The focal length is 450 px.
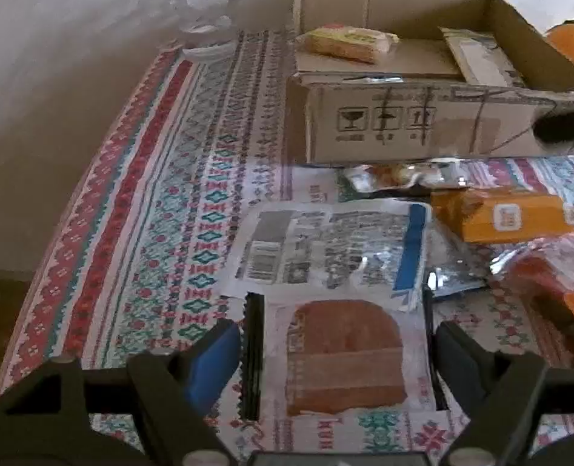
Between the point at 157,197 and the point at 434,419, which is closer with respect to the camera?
the point at 434,419

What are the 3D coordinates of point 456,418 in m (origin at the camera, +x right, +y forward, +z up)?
(0.079, 0.193, -0.091)

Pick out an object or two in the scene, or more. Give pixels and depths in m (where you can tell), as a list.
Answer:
- pale flat packet (483, 58): 0.403 m
- table (150, 203): 0.306 m
- white printed pouch (332, 252): 0.251 m
- orange packet (505, 219): 0.224 m
- brown cake (344, 361): 0.137 m
- drinking glass (206, 9)

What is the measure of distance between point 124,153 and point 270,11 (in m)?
0.27

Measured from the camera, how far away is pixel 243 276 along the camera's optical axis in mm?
260

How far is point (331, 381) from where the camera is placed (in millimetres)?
134

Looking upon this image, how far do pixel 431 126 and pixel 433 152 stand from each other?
0.03 meters

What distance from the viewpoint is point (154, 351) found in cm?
22.5

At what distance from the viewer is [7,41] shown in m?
0.50

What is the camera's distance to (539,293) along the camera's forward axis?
0.742 feet

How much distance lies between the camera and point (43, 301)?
0.25 meters

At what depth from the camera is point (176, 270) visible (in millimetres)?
265

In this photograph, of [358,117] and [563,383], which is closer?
[563,383]

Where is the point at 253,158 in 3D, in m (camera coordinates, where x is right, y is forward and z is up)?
(-0.026, 0.342, 0.057)

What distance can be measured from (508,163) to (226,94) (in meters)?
0.26

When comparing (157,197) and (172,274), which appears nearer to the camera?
(172,274)

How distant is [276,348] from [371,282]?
0.10 metres

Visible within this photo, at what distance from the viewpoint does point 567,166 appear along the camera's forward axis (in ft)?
1.10
